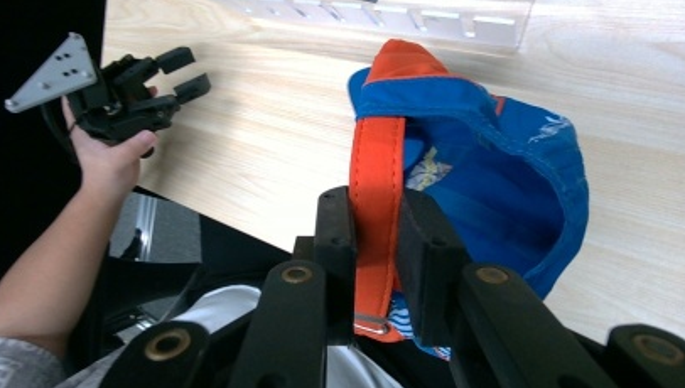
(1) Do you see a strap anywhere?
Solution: yes
